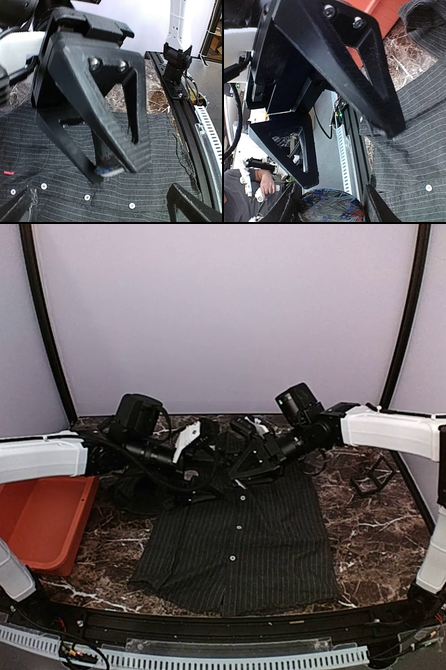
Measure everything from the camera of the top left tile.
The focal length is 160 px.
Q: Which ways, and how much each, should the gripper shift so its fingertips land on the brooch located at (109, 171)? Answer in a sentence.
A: Relative to the jaws and in their own frame, the brooch located at (109, 171) is 0.4 cm to the right, 1.3 cm up and 1.0 cm forward.
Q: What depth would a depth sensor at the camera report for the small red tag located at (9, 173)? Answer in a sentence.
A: The camera depth at the small red tag located at (9, 173) is 28.7 cm.
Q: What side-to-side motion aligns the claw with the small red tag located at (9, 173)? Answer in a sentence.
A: The arm's lateral step to align the jaws with the small red tag located at (9, 173) is 19.6 cm to the left.
